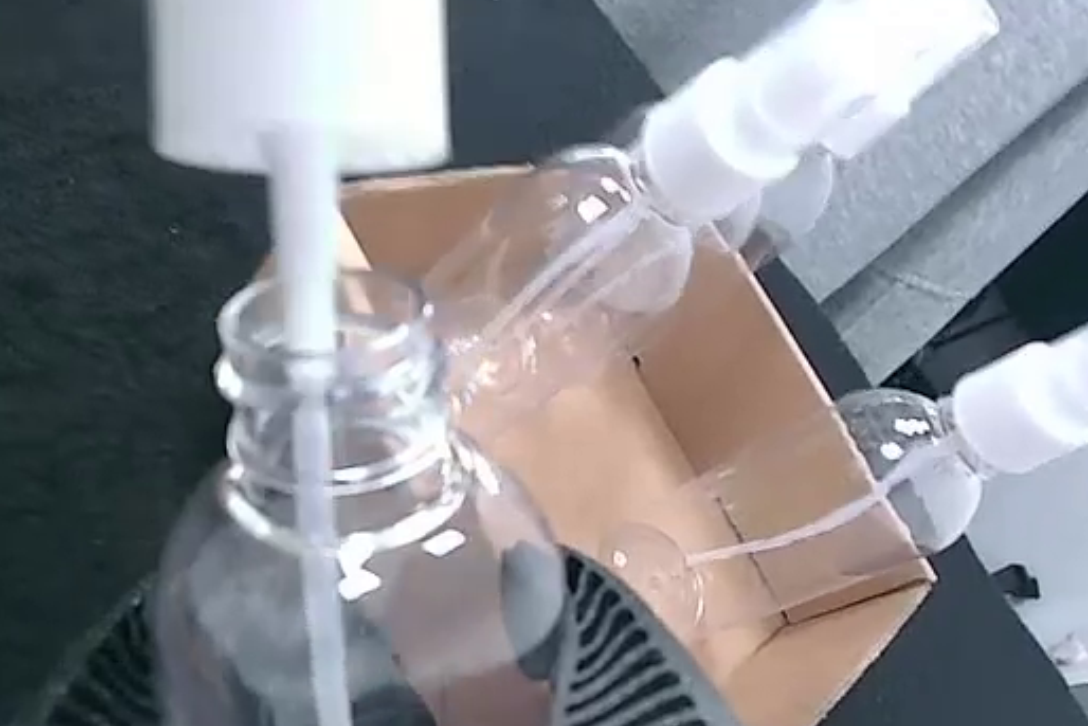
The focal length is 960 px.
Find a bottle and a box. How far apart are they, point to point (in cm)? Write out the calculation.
Bottle: pixel (864, 487), depth ≈ 22.6 cm
Box: pixel (724, 377), depth ≈ 30.9 cm
Offset across the image ≈ 3.3 cm
Depth offset = 30.9 - 22.6 = 8.3 cm
Total distance = √(offset across the image² + depth offset²) = √(3.3² + 8.3²) = 8.9 cm
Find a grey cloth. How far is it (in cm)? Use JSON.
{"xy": [998, 151], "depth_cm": 50.8}
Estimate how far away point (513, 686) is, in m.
0.112
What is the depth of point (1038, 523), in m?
1.489
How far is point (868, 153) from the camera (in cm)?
52.8
